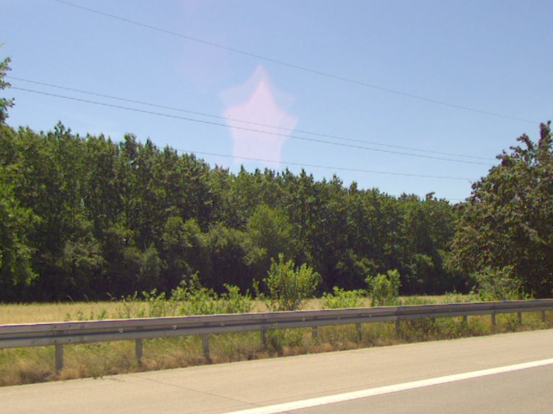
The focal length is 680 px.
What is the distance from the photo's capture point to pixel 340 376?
913 cm

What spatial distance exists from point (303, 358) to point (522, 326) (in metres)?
8.63

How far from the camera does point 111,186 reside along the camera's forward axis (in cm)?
7944

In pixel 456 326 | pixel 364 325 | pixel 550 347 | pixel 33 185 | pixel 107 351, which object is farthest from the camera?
pixel 33 185

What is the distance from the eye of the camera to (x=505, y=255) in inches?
1236

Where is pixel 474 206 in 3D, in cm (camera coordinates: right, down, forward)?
(902, 3, 3206)

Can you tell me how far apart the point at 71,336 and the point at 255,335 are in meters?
3.80

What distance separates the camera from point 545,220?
29409 mm

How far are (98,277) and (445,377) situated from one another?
225 feet

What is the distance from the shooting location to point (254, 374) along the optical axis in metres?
9.27

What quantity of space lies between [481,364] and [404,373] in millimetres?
1768

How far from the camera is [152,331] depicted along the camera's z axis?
10.4m

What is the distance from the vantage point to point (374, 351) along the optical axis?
12.1 metres

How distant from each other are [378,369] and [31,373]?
195 inches

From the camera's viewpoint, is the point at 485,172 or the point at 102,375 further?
the point at 485,172

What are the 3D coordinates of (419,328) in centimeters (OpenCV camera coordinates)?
(317, 262, 1520)

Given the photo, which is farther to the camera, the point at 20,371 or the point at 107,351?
the point at 107,351

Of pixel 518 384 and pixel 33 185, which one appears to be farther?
pixel 33 185

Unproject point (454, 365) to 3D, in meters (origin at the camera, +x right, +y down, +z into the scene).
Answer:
(2.68, 2.32, 10.34)

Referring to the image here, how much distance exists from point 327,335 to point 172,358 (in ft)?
12.9

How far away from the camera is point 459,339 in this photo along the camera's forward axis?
14.2 meters

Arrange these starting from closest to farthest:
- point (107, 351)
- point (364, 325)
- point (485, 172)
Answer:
point (107, 351) → point (364, 325) → point (485, 172)

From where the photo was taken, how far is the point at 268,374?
9.26 m
